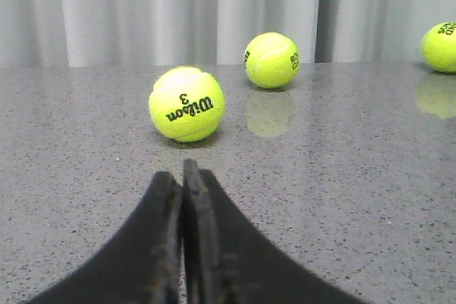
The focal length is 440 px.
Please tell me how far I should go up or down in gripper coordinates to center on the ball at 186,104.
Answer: 5.5 centimetres down.
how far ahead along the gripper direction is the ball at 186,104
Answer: Approx. 23.7 centimetres.
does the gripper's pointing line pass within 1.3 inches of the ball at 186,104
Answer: No.
